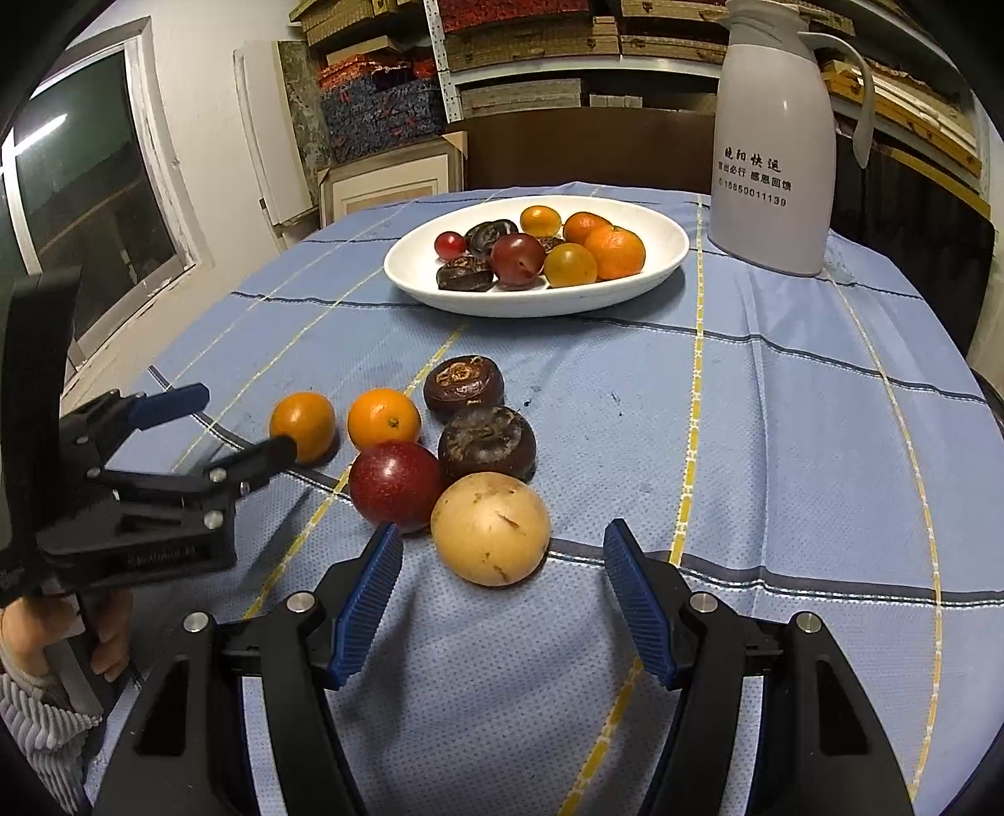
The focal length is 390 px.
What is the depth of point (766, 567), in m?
0.12
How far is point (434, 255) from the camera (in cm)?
34.2
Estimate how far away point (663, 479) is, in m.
0.16
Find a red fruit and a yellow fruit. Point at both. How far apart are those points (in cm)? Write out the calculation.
Red fruit: at (396, 483), depth ≈ 13.7 cm
Yellow fruit: at (491, 528), depth ≈ 12.1 cm
Offset in the image plane ≈ 3.7 cm
Depth offset = 13.7 - 12.1 = 1.6 cm
Straight-line distance = √(offset in the image plane² + depth offset²) = √(3.7² + 1.6²) = 4.0 cm
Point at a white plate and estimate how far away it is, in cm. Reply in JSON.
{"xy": [665, 241], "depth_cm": 28.2}
